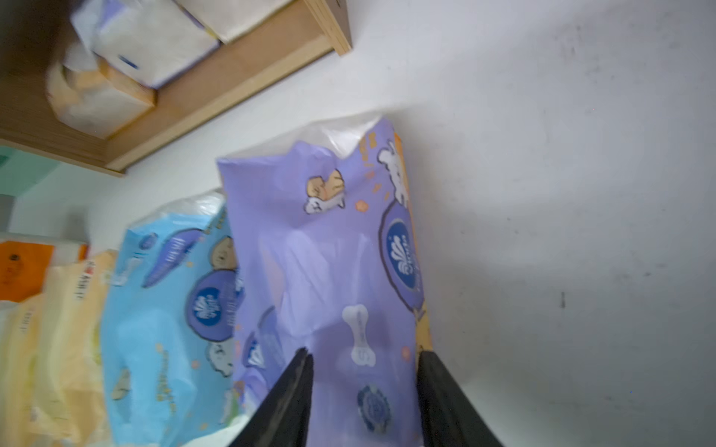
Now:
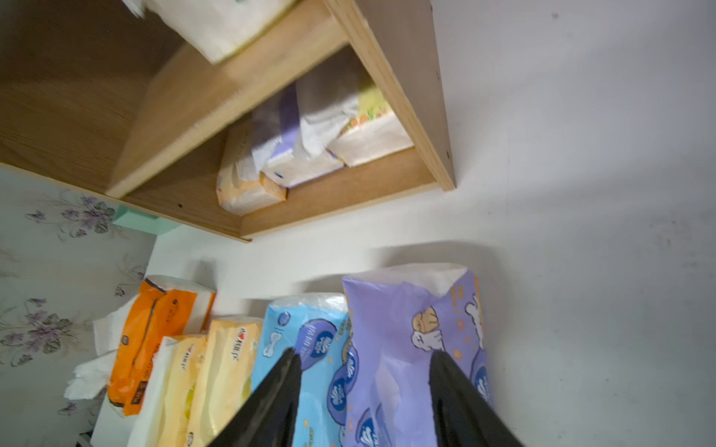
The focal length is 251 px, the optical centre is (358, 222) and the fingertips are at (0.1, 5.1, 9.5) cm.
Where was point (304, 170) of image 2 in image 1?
[165, 53]
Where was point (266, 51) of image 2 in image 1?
out of view
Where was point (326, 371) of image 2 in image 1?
[184, 279]
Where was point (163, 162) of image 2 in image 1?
out of view
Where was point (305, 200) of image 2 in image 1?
[178, 100]
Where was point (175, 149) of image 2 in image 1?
out of view
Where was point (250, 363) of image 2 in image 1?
[101, 300]
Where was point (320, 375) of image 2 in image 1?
[176, 284]
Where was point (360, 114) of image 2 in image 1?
out of view
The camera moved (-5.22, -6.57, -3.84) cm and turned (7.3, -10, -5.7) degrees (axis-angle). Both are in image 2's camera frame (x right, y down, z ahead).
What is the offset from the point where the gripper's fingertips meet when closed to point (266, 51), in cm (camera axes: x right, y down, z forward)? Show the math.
Same point in image 1: out of view, so can't triangulate
Depth: about 14.6 cm
Right of the camera: about -5.4 cm
Down from the camera: about -9.3 cm
Offset = (right, down, depth) - fingertips = (-5.4, -9.3, 14.6) - (0.1, 5.1, 9.5) = (-5.5, -14.4, 5.1) cm
Between the fingers? no
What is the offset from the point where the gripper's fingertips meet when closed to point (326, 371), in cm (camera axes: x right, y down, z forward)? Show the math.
Same point in image 1: (184, 279)
Lens distortion: small
Corrected for the turn = (184, 279) rotated by (-7.3, 10, 5.7) degrees = (232, 292)
Shift in x = 232 - 326 = -94 px
Pixels from centre = 232 - 358 = -126 px
Depth = (focal length * move right - pixels from centre * move ahead) / shift = (251 * (-5.22) - (-126) * (-3.84)) / (-94) = (-1310.22 - 483.84) / (-94) = -1794.06 / (-94) = 19.1 cm
Right of the camera: about -2.4 cm
Down from the camera: about 10.7 cm
Offset = (right, down, depth) - fingertips = (-2.4, 10.7, 19.1) - (0.1, 5.1, 9.5) = (-2.5, 5.6, 9.6) cm
Between the fingers? no
